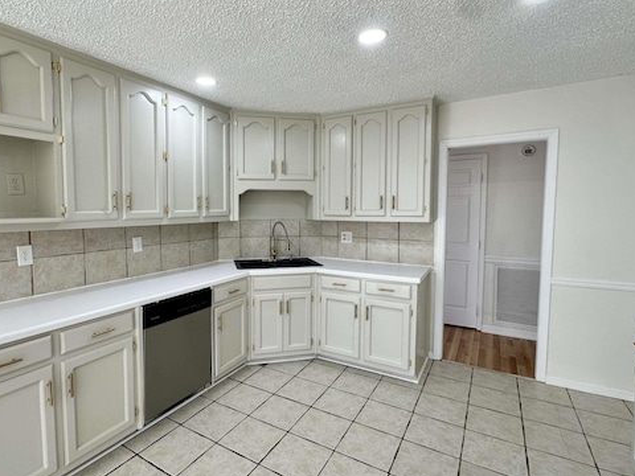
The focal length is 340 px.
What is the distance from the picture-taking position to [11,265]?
5.95 feet

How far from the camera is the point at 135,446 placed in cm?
198

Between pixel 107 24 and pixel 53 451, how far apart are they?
7.05ft

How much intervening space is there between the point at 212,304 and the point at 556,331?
2.75 m

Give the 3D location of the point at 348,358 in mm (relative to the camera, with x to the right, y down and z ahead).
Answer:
(249, 1071, 3110)

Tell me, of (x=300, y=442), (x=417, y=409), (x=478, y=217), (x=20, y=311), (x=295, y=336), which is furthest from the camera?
(x=478, y=217)

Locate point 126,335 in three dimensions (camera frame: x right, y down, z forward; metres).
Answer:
(-1.14, 0.57, 1.91)

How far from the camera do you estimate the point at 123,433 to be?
6.41 ft

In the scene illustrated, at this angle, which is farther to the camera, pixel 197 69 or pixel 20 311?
pixel 197 69

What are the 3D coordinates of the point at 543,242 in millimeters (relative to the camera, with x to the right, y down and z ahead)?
(1802, 31, 2988)

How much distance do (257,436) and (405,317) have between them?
1425 mm

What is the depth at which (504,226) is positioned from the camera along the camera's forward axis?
4066 millimetres

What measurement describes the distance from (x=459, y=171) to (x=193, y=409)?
3687 mm

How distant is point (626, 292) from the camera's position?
109 inches

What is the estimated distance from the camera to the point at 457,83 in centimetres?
267

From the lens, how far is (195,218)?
276 cm

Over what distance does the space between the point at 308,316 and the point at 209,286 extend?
1.06 m

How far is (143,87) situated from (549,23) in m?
2.42

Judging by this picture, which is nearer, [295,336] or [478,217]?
[295,336]

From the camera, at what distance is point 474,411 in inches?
101

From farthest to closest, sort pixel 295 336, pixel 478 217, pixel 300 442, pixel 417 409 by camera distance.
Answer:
pixel 478 217 → pixel 295 336 → pixel 417 409 → pixel 300 442

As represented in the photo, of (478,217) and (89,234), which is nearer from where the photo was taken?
(89,234)

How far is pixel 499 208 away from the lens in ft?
13.4
